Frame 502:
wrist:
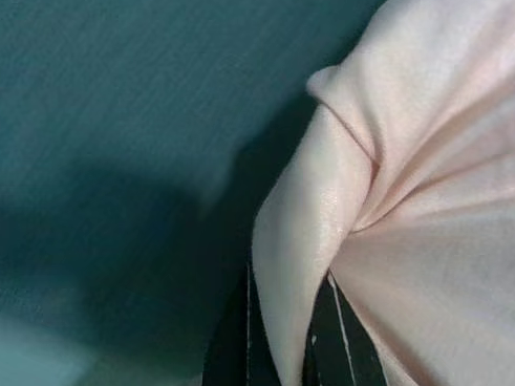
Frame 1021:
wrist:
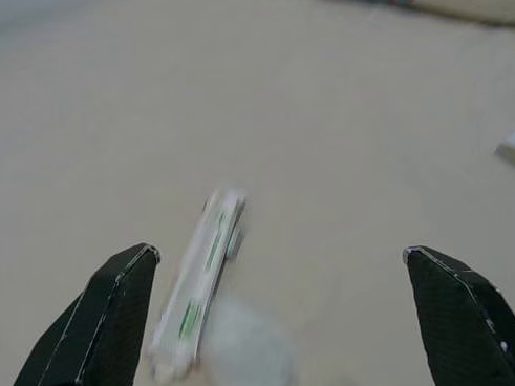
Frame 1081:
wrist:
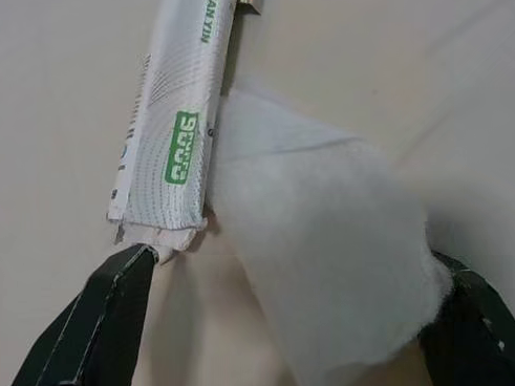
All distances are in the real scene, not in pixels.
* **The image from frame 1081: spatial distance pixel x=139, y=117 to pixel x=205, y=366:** 0.076 m
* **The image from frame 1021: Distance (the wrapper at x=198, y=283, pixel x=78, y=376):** 0.240 m
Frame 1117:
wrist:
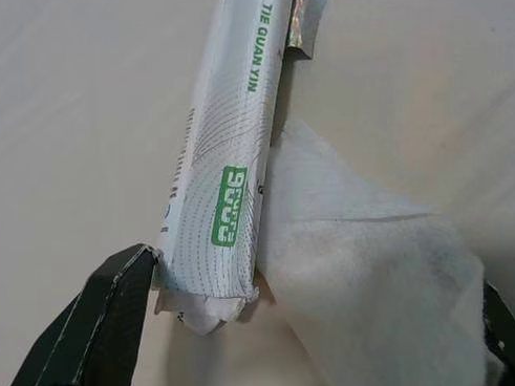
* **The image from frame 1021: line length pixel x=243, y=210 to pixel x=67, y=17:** 0.701 m
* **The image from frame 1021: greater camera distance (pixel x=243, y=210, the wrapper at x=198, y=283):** pixel x=243, y=210
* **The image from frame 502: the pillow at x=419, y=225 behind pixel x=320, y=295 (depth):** 0.025 m
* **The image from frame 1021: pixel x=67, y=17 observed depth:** 0.839 m
